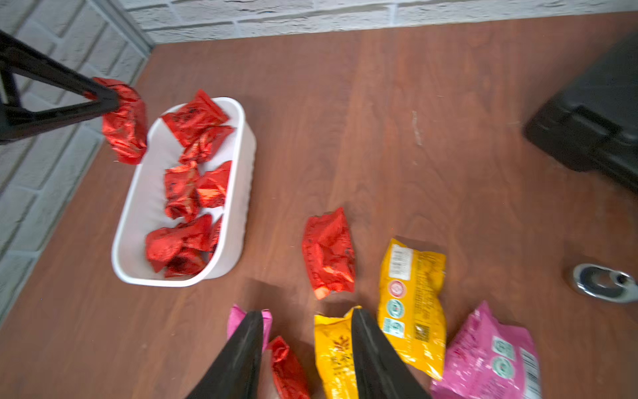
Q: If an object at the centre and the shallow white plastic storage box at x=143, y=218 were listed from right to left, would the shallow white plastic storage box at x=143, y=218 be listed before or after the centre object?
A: After
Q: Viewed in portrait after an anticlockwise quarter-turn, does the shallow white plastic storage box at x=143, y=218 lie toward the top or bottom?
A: Bottom
